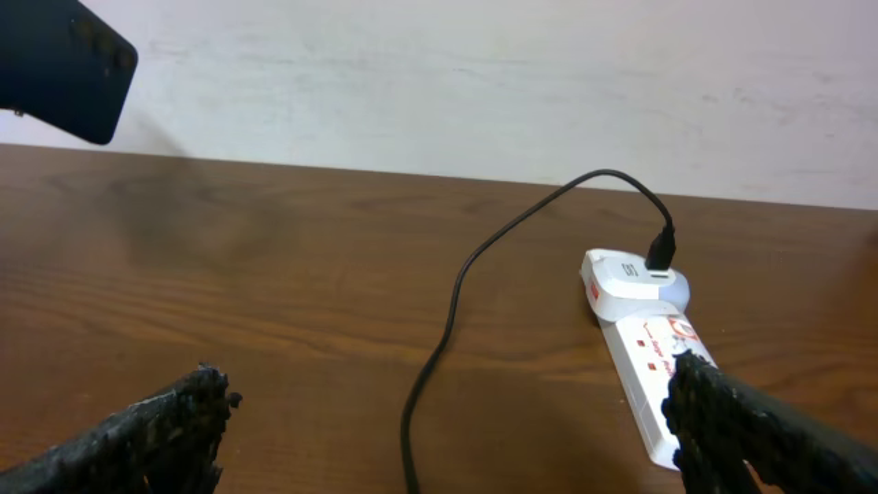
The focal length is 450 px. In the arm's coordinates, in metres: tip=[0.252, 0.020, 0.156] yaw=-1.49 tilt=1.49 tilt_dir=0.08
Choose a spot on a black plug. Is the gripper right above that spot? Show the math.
Black plug: at (663, 247)
Going straight down, the gripper lands: below the image
Error right in the image ≈ 0.169 m
Error up in the image ≈ 0.219 m
Image right, in the arm's axes = (cos(yaw), sin(yaw)) = (cos(-1.49), sin(-1.49)) = (0.081, -0.997)
Image up, in the arm's axes = (-sin(yaw), cos(yaw)) = (0.997, 0.081)
Move = error right × image right + error up × image up = 0.169 × (0.081, -0.997) + 0.219 × (0.997, 0.081) = (0.232, -0.151) m
Target = tip + move = (0.252, 0.020) + (0.232, -0.151) = (0.484, -0.131) m
Length of the move = √(0.232² + (-0.151)²) = 0.277 m
Lined up (within 0.02 m)? 0.277 ≥ 0.02, so no
